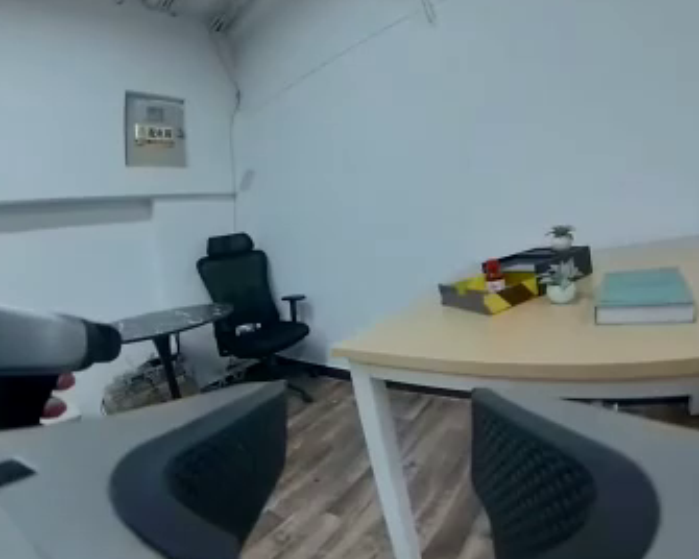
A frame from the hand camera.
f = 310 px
The box at <497, 290> lies at roughly 0.67m from the camera.
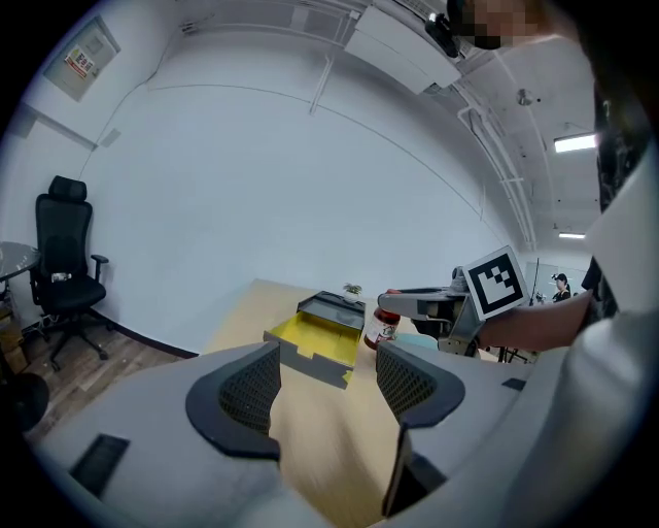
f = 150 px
The held bottle at <385, 326> lies at roughly 0.22m from the camera.
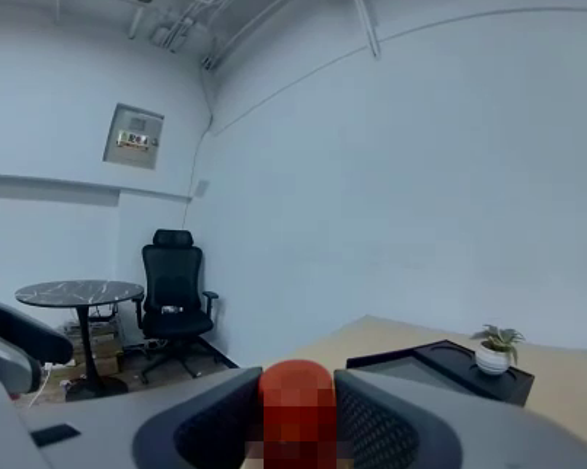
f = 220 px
Pixel <332, 117> lies at roughly 1.13m from the camera.
